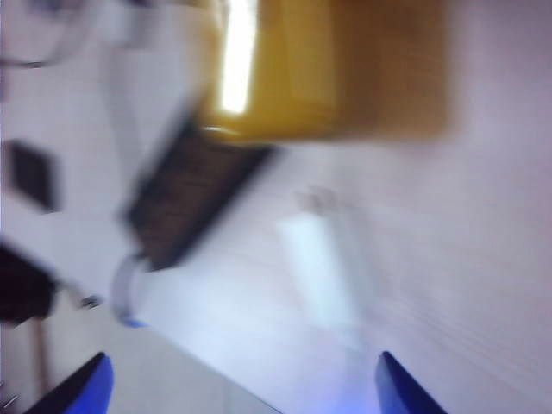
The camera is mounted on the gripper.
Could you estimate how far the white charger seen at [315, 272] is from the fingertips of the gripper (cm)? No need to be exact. 20 cm.
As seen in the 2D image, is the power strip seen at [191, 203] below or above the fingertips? Above.
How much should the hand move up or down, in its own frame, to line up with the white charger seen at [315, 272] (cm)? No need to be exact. Down: 11 cm.
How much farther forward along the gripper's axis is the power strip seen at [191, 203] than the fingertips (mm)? 211 mm.
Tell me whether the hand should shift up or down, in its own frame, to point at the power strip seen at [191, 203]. Down.
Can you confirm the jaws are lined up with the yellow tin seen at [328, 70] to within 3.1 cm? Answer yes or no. No.
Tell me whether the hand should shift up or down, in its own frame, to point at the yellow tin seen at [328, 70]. Up.
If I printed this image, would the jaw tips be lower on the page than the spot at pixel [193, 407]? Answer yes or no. No.
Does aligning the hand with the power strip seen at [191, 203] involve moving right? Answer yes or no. No.
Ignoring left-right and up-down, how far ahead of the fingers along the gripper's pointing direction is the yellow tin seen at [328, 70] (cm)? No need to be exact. 6 cm.
